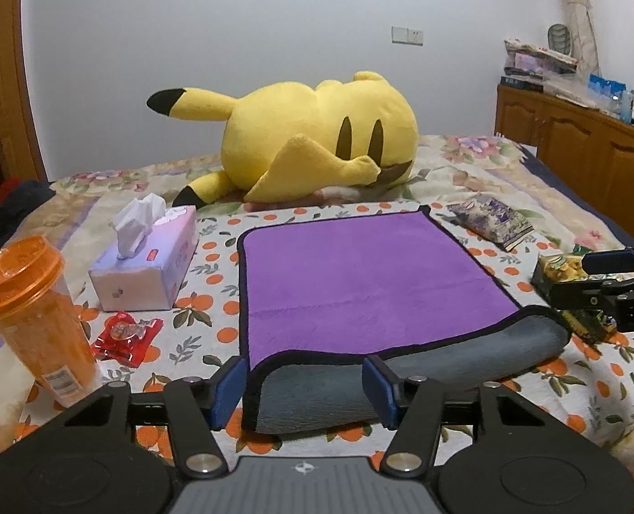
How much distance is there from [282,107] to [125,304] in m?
0.417

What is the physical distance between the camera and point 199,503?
0.142 ft

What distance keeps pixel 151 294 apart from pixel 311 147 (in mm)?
317

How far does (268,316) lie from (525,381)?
0.244 m

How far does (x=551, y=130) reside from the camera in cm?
125.3

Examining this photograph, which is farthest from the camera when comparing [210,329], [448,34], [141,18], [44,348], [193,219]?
[448,34]

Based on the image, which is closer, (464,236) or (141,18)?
(464,236)

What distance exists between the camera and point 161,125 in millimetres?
1432

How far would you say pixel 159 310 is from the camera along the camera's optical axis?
32.6 cm

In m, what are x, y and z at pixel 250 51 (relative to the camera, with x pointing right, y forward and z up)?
(-0.297, 1.343, 0.962)

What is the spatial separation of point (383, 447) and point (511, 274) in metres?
0.287

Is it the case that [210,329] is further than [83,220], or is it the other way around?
[83,220]

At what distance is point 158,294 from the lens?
0.316 meters

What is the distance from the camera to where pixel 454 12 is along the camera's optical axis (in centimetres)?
133.7

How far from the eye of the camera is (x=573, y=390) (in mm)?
219

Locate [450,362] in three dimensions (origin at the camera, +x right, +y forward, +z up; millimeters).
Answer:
(105, 240, -81)

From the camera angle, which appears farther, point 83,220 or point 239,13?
point 239,13

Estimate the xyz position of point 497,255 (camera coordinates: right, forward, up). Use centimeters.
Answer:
(24.7, 41.7, 0.6)

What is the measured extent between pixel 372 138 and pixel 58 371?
57.3 cm

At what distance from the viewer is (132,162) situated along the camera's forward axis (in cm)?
148.9

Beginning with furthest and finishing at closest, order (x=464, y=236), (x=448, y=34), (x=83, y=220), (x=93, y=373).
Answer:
(x=448, y=34)
(x=83, y=220)
(x=464, y=236)
(x=93, y=373)

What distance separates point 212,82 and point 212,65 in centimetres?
8.9

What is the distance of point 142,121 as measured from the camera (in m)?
1.397
